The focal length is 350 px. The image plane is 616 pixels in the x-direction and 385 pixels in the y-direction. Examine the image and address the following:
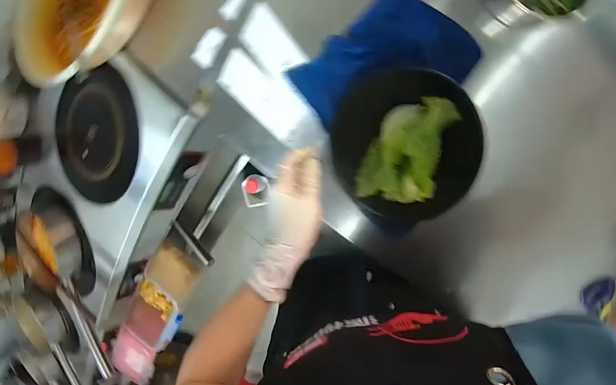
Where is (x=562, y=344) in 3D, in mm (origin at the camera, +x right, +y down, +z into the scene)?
(220, 143, 229)

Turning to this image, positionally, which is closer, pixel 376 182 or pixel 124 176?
pixel 376 182

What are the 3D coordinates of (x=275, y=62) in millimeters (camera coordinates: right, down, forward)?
(-52, -187, 483)

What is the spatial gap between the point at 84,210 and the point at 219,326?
48.5cm

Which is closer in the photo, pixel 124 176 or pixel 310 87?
pixel 310 87

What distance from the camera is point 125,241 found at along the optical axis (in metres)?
0.631

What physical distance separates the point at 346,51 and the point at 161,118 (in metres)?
0.324

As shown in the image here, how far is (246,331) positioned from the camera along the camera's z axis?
375 mm

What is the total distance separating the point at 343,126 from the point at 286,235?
18.2 centimetres

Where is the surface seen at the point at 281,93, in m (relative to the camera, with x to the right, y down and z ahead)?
(-0.041, -0.142, 0.491)

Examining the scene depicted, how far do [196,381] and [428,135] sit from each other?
1.321 feet

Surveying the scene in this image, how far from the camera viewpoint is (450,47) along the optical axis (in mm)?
428

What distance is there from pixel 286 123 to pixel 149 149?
259 mm

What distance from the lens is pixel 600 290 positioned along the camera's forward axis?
452 millimetres

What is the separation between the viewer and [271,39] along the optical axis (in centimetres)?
47.7

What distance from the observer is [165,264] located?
1.083 metres

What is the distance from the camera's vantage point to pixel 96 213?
639 mm

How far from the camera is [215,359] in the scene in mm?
356

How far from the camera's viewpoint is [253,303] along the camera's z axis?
37.8 cm

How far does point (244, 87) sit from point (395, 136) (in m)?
0.241
